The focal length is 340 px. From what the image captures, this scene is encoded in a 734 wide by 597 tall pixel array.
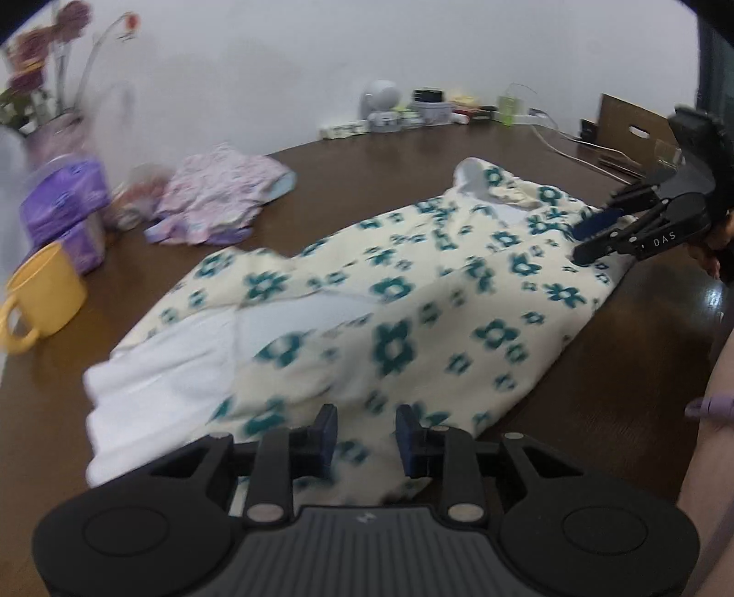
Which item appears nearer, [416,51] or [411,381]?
[411,381]

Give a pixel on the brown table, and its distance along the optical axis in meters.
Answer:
[367,174], 0.482 meters

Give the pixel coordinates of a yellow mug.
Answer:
(44, 294)

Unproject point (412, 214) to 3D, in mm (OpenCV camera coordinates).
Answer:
(48, -125, 347)

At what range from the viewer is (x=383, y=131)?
2.322 ft

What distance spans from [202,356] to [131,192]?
1.370 ft

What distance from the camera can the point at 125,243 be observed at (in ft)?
1.32

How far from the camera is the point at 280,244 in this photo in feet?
1.12

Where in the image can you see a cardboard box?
[632,133]

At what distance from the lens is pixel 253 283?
253mm

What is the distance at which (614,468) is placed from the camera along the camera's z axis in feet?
0.50

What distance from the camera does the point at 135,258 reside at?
1.196 feet

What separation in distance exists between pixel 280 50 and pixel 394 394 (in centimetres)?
72.9

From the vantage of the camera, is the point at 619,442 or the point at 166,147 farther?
the point at 166,147

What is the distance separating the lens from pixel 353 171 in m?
0.50

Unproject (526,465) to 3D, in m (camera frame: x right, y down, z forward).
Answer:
(0.040, 0.033, 0.074)

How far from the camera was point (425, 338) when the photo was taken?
0.655 ft

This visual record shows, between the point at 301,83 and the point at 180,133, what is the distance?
11.01 inches

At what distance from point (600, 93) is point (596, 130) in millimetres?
670

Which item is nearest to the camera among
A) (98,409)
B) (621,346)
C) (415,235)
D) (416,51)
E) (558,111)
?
(98,409)
